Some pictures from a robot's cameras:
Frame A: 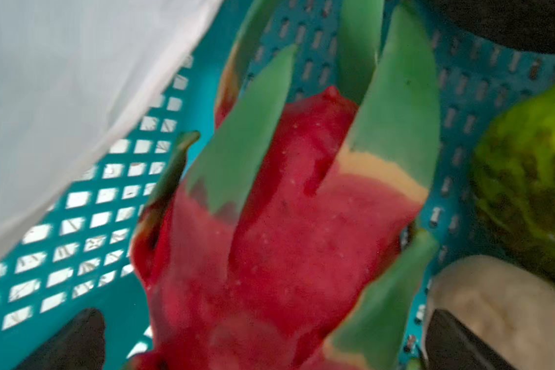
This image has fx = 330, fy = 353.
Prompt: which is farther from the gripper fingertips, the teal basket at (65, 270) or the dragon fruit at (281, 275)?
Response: The teal basket.

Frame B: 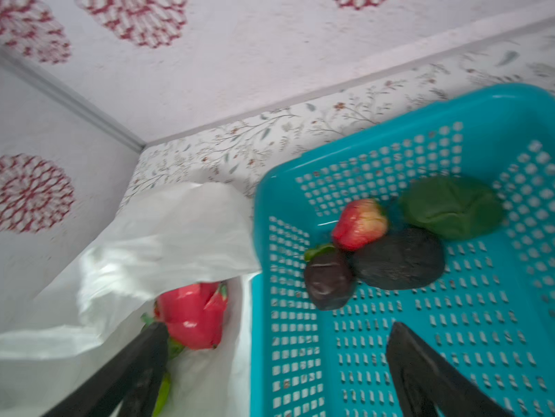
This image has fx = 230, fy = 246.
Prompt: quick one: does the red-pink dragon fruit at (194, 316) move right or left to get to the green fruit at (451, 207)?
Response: Right.

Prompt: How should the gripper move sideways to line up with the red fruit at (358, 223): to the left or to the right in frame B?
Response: Right.

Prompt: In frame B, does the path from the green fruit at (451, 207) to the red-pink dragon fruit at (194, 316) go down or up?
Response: Down.

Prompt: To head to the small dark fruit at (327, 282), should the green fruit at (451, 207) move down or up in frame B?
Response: Down.

